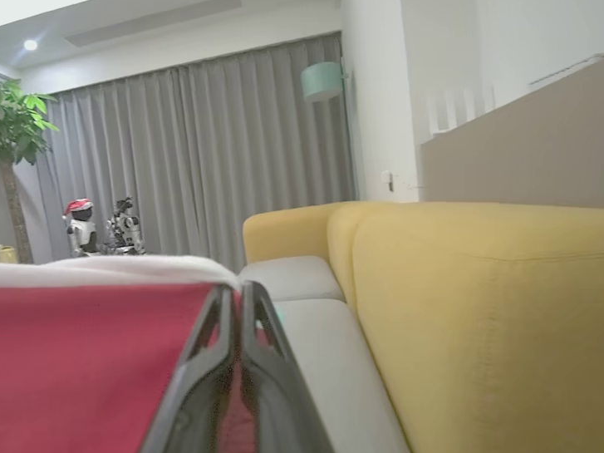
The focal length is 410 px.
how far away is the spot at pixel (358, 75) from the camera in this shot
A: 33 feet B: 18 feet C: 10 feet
C
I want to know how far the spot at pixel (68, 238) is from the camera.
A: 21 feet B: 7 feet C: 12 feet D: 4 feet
C
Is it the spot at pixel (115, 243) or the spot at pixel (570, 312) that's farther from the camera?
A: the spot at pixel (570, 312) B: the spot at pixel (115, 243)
B
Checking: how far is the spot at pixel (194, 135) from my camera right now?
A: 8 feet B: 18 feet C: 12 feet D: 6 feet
C
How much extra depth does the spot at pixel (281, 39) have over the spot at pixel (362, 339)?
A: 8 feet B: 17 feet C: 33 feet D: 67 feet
A
